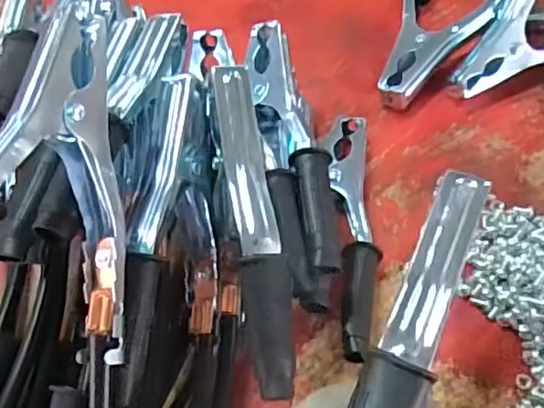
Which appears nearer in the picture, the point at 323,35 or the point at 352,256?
the point at 352,256

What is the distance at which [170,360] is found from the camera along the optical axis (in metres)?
0.29

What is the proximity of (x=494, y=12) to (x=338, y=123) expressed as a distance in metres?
0.13

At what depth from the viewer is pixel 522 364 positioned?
31.9cm

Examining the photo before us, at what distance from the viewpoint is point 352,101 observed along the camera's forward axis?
399mm

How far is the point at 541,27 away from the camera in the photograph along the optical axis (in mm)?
415

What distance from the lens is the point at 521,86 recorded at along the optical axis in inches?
15.88

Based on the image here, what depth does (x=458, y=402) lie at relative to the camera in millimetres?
314

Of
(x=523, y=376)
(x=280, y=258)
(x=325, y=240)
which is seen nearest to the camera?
(x=280, y=258)

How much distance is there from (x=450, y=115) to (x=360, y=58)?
0.07 meters

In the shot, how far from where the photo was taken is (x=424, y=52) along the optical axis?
1.278 feet

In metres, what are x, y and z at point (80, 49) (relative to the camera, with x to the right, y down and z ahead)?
(-0.073, -0.059, 0.224)

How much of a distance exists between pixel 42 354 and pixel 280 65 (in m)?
0.20

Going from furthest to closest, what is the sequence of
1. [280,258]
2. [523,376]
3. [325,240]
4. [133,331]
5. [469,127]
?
[469,127]
[523,376]
[325,240]
[280,258]
[133,331]

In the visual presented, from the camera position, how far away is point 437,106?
0.40 m

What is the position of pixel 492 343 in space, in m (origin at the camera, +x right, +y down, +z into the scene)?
(0.118, 0.075, 0.326)

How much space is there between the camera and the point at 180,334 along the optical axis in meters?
0.29

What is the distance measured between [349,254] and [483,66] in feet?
0.51

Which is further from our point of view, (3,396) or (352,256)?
(352,256)

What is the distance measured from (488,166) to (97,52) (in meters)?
0.25

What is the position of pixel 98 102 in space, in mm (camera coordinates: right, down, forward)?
(-67, -39, 226)

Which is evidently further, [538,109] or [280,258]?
[538,109]

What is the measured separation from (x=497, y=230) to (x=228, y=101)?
0.18m
